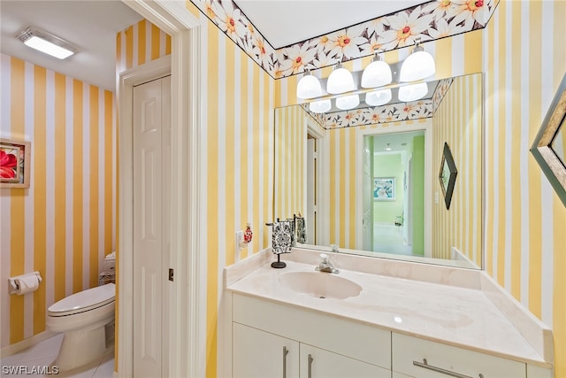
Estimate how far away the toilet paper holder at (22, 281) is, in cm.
185.1
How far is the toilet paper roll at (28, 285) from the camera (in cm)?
188.2
